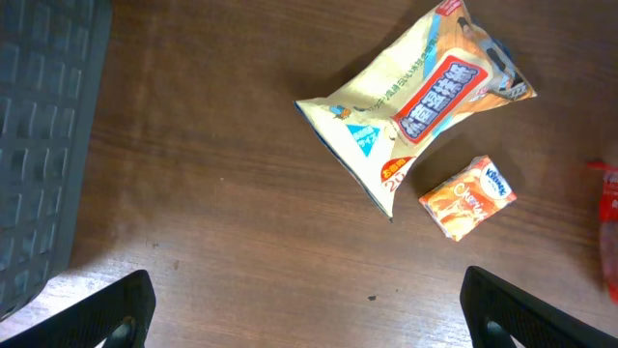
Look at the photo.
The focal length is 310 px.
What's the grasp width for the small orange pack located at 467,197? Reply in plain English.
Best guess: 49 mm.
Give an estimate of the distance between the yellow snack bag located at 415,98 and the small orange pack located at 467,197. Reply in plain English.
Around 107 mm, point to point.
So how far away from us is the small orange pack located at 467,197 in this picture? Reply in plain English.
298 mm or so.
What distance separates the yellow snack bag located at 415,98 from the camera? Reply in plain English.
Around 289 mm.
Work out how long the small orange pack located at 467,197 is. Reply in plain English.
75 mm or so.
